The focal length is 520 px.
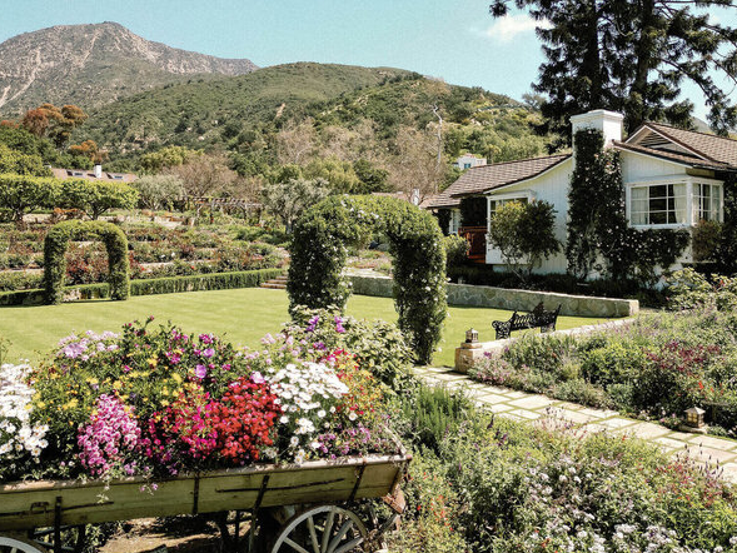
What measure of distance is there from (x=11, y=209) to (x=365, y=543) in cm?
3575

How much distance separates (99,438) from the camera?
8.66 feet

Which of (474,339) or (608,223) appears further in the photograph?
(608,223)

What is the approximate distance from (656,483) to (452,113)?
2653 inches

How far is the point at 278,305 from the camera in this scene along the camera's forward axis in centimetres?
1753

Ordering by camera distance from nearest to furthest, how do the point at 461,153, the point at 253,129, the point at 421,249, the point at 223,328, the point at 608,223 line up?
1. the point at 421,249
2. the point at 223,328
3. the point at 608,223
4. the point at 461,153
5. the point at 253,129

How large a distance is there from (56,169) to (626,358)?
69.6 metres

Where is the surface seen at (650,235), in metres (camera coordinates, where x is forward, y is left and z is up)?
(18.51, -9.71, 1.45)

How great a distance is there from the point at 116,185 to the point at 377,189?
24290 millimetres

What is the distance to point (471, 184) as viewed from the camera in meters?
26.5

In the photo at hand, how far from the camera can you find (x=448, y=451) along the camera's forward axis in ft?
15.0

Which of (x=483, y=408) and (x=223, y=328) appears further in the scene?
(x=223, y=328)

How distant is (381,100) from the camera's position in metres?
73.0

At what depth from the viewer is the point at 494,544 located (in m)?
3.52

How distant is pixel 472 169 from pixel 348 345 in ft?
78.5

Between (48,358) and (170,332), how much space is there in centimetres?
88

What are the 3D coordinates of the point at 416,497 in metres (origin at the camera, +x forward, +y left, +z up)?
(3.96, -0.34, -1.61)

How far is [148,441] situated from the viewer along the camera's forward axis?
2769 millimetres

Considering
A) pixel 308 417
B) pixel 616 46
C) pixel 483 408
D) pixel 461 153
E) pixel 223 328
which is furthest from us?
pixel 461 153

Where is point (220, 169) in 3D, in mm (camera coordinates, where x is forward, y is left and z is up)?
(50455, 14650, 10617)

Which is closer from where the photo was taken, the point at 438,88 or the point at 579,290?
the point at 579,290

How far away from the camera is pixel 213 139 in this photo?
7495 cm

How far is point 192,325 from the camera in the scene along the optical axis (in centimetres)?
1365
